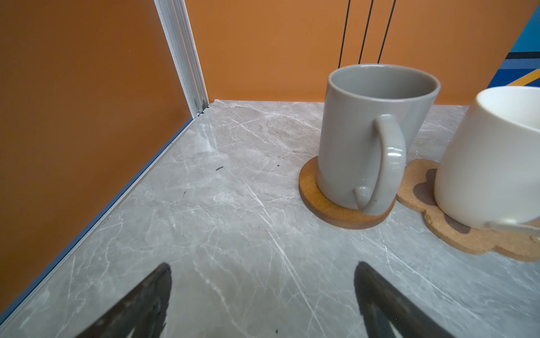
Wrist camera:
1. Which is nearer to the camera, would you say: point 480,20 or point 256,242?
point 256,242
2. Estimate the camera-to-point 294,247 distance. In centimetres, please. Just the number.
19.0
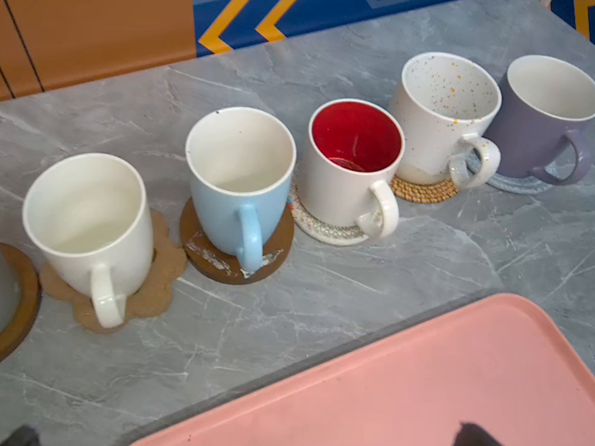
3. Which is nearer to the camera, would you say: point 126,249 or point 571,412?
point 126,249
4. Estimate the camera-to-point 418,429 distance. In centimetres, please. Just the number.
33.9
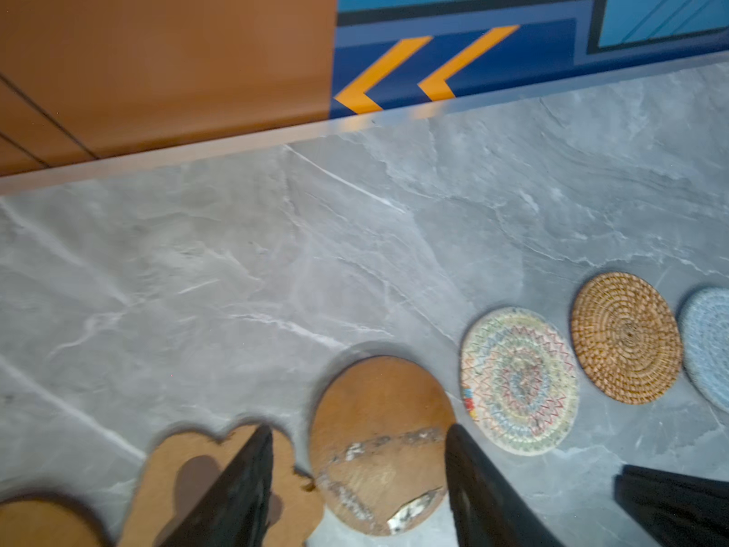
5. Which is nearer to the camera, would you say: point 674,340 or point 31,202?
point 31,202
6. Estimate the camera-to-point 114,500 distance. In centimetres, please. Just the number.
19.7
